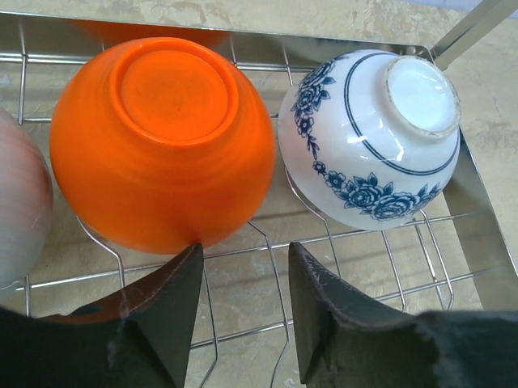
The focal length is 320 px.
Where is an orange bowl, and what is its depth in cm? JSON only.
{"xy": [163, 139], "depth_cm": 11.1}
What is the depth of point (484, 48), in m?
0.378
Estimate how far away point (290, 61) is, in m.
0.212
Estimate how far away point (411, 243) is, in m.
0.261
